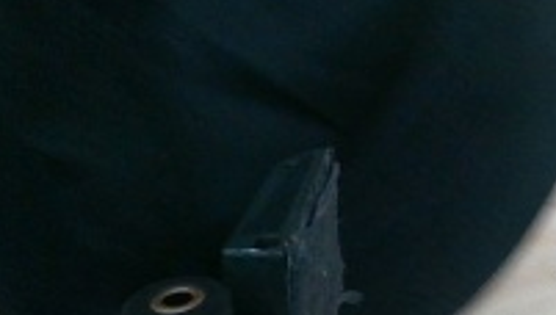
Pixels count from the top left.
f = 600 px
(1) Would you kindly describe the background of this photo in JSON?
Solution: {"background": "very dark, bluish-black surface", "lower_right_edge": "pale, light-coloured area"}
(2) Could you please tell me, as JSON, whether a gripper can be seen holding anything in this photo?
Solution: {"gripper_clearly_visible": false, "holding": null}
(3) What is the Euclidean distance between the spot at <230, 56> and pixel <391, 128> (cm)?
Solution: 6.5 cm.
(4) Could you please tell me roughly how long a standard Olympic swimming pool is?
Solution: An Olympic swimming pool is 50 metres long.
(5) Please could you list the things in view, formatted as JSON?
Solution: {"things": ["dark block-shaped object with a shiny side and a rough grey side", "dark round object with a tan ring around a hole"]}
